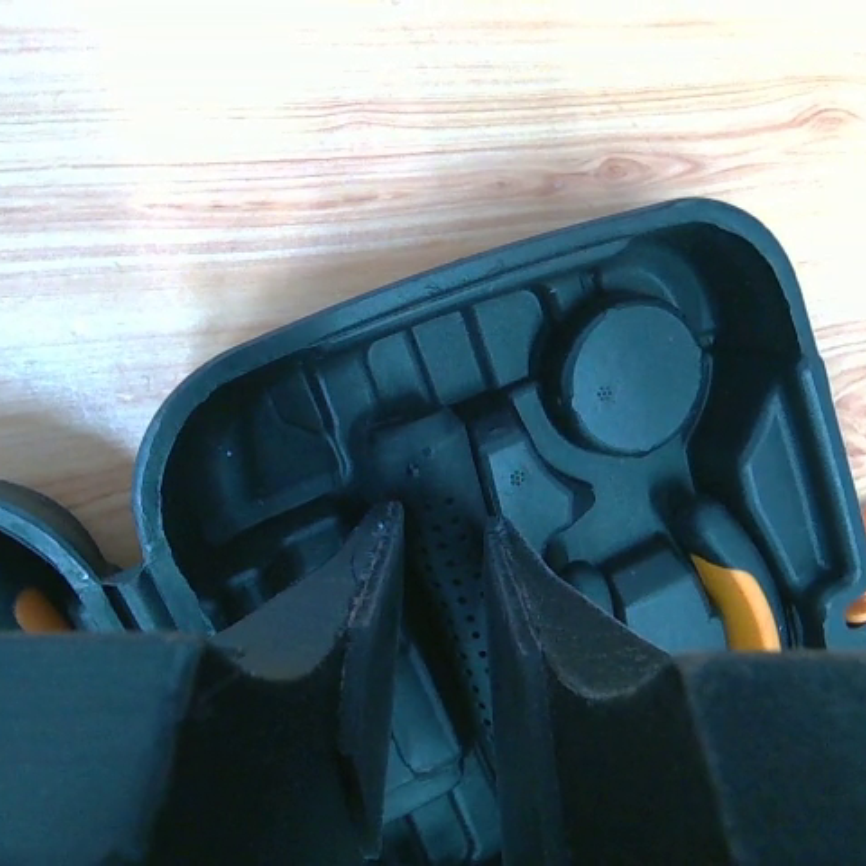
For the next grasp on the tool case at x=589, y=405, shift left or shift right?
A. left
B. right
B
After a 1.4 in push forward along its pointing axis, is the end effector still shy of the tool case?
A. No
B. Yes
A
